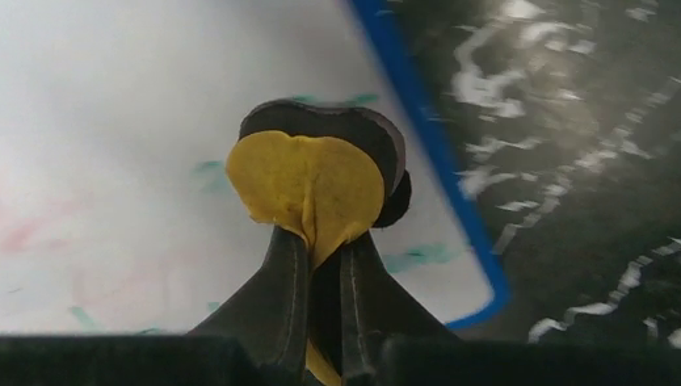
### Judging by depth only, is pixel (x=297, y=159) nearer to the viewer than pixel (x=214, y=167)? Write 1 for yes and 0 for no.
1

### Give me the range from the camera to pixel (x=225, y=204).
It's roughly 22.7 cm from the lens.

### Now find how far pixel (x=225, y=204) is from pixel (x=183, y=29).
Around 6.9 cm.

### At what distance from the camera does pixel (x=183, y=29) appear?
Its depth is about 20.7 cm.

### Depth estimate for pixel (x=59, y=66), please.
It's about 21.9 cm away.

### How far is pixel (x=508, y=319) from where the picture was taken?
About 22.3 cm from the camera.

